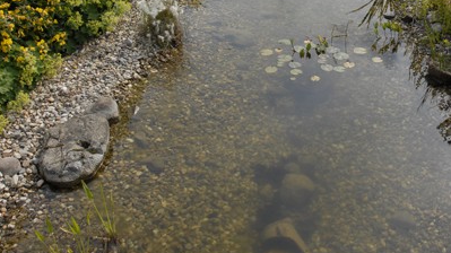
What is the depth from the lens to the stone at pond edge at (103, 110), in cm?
518.0
